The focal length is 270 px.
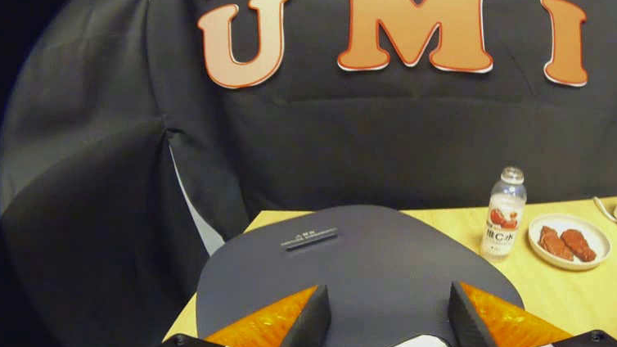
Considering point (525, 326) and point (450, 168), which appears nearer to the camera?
point (525, 326)

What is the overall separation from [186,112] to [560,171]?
1.15m

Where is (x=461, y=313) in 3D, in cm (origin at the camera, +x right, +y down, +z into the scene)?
(7.2, 8.3, 9.8)

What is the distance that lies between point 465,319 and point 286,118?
638mm

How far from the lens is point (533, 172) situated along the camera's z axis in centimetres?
48.0

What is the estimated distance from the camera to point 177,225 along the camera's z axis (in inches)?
33.88

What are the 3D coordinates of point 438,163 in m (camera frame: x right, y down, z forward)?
(0.307, -0.030, 0.567)

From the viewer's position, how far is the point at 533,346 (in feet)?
0.16

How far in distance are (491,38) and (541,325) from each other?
610 mm

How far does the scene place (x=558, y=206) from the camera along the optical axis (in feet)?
1.44

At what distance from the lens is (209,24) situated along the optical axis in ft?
2.00

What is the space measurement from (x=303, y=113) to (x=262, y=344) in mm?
605

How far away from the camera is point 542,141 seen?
0.45 metres

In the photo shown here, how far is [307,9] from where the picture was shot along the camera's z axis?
0.50 metres

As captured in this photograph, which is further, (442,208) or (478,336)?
(442,208)

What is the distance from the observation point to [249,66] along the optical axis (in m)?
0.63

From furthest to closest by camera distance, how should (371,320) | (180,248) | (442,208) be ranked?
1. (180,248)
2. (442,208)
3. (371,320)

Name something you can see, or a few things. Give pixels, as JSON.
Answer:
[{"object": "rice cooker", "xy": [351, 278]}]
